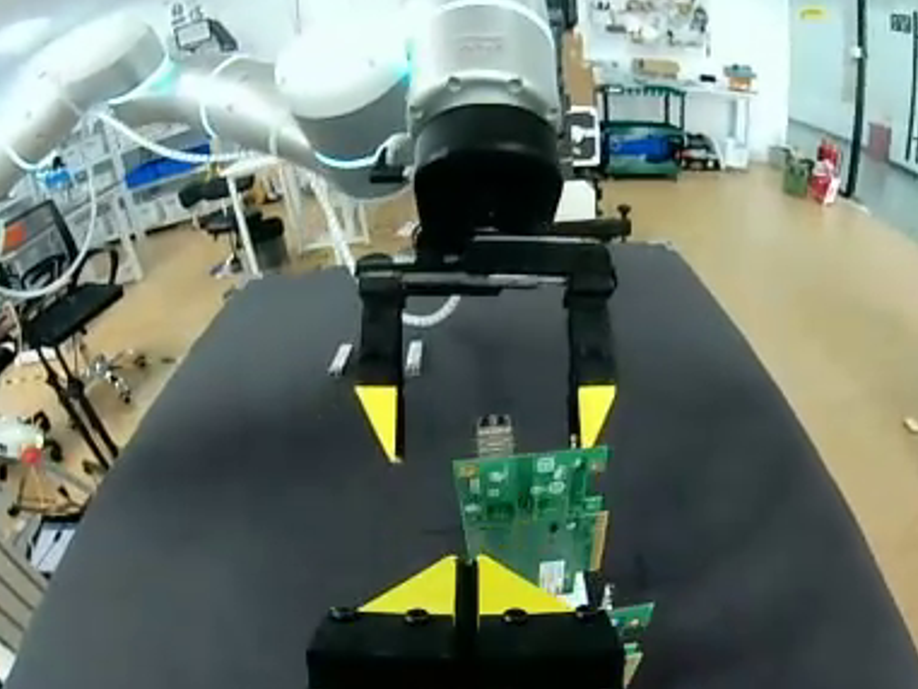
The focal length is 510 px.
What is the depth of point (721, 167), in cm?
370.2
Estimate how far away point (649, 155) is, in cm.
347.4
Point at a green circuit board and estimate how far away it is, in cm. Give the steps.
Pixel: (531, 509)
Edges: (464, 531), (605, 518)
Size in pixels = √((605 - 464)² + (531 - 518)²) = 142 px
True size ≈ 6.7 cm
Distance = focal length × true size / size in pixels = 510 × 6.7 / 142 = 24.1 cm
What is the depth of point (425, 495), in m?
0.385
